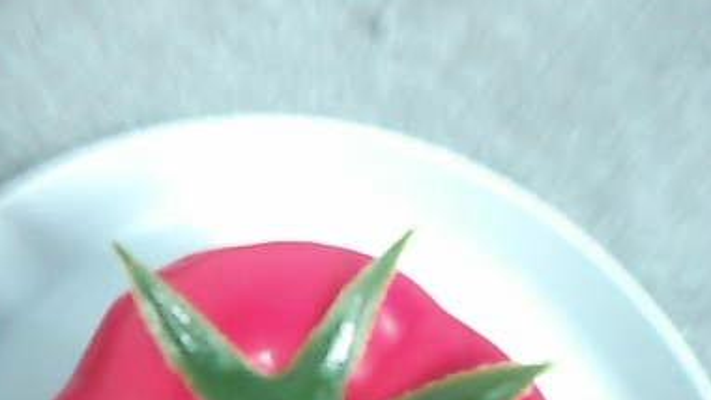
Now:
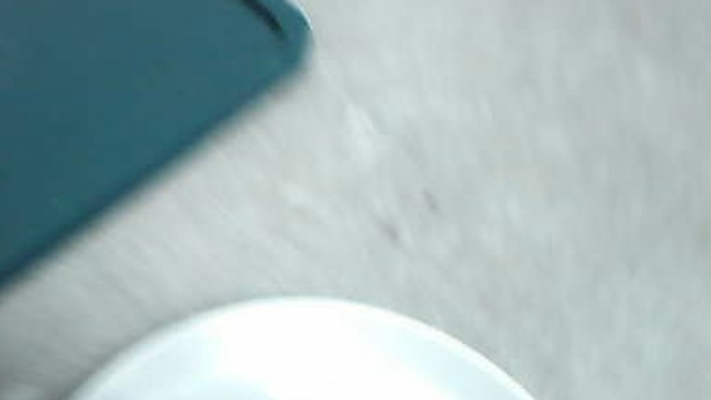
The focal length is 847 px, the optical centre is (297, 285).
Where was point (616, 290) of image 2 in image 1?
[685, 90]
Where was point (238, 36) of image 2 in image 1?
out of view
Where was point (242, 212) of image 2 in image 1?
out of view
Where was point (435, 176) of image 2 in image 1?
out of view
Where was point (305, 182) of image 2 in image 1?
out of view
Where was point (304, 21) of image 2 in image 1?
out of view
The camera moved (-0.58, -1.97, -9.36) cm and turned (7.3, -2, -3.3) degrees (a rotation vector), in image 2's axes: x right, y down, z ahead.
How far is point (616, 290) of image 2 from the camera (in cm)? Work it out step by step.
Same point in image 1: (685, 90)
Lens distortion: small
With the camera's turn undone = (685, 90) rotated by (-7.3, 2, 3.3) degrees = (721, 222)
Disparity in x = 721 − 616 = 105 px
Pixels from centre = 721 − 297 = 424 px
Depth = (focal length × move right − pixels from centre × move ahead) / disparity = (847 × (-0.58) − 424 × (-9.36)) / 105 = (-491.26 − (-3968.64)) / 105 = 3477.38 / 105 = 33.1 cm
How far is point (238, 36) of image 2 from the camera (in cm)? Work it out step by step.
Same point in image 1: out of view, so can't triangulate
Depth by eye ≈ 36.6 cm
